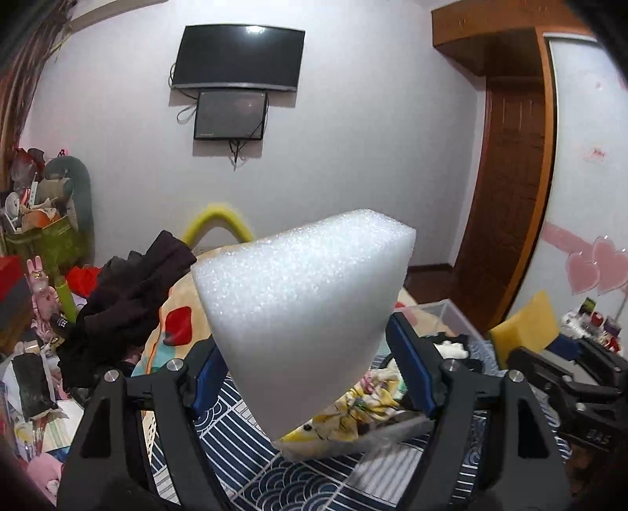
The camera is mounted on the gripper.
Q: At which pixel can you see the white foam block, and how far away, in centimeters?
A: (302, 311), 7.5cm
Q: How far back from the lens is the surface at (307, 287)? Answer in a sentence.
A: The camera sees the surface at (307, 287) at a depth of 7.6cm.
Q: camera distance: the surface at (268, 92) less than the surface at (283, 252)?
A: no
